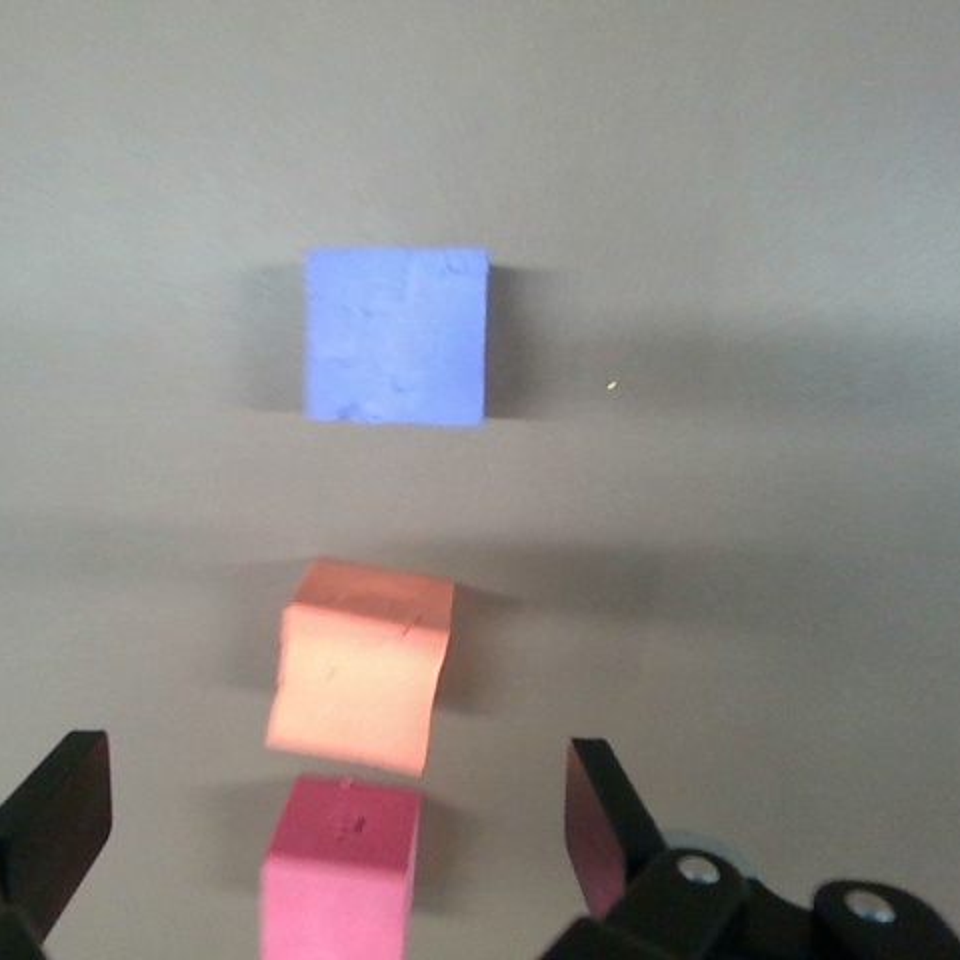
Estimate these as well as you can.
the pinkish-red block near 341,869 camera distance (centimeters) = 32
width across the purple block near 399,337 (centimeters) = 6
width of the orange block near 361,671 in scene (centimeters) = 6
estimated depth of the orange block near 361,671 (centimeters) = 30
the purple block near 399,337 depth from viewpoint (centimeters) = 26
